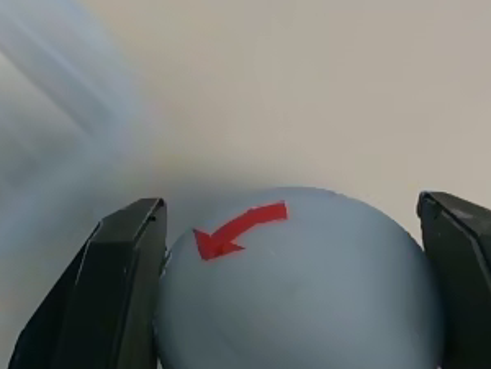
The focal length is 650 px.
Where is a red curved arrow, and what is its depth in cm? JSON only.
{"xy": [243, 230], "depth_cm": 11.6}
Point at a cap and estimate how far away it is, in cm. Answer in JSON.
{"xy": [298, 297], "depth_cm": 10.5}
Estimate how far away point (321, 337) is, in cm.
10.1
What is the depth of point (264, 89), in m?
0.207
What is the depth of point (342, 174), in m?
0.193
